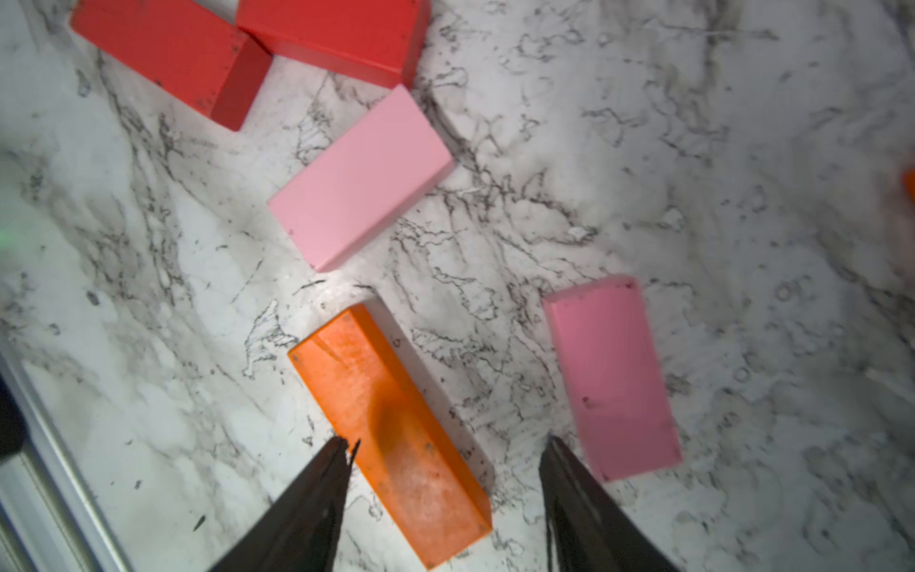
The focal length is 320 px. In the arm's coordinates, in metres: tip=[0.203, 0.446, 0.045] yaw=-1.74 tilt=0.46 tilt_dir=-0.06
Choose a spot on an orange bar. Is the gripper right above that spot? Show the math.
Orange bar: at (391, 436)
Spot straight below the gripper: (454, 418)
Offset right in the picture ≈ -0.022 m
Offset up in the picture ≈ -0.002 m
Picture right, in the arm's axes = (cos(yaw), sin(yaw)) = (cos(-1.74), sin(-1.74)) = (-0.168, -0.986)
Picture up, in the arm's axes = (-sin(yaw), cos(yaw)) = (0.986, -0.168)
Move = offset right × picture right + offset up × picture up = -0.022 × (-0.168, -0.986) + (-0.002) × (0.986, -0.168) = (0.002, 0.022) m
New position = tip + move = (0.203, 0.446) + (0.002, 0.022) = (0.205, 0.468) m
Distance to move = √(0.002² + 0.022²) = 0.022 m
Lined up (within 0.02 m)? 0.022 ≥ 0.02, so no
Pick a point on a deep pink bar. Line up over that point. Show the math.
Deep pink bar: at (613, 375)
Spot straight below the gripper: (454, 418)
Offset right in the picture ≈ 0.053 m
Offset up in the picture ≈ 0.021 m
Picture right, in the arm's axes = (cos(yaw), sin(yaw)) = (cos(-1.74), sin(-1.74)) = (-0.168, -0.986)
Picture up, in the arm's axes = (-sin(yaw), cos(yaw)) = (0.986, -0.168)
Move = offset right × picture right + offset up × picture up = 0.053 × (-0.168, -0.986) + 0.021 × (0.986, -0.168) = (0.012, -0.056) m
New position = tip + move = (0.203, 0.446) + (0.012, -0.056) = (0.215, 0.390) m
Distance to move = √(0.012² + (-0.056)²) = 0.057 m
Lined up before the move (within 0.02 m)? 0.057 ≥ 0.02, so no
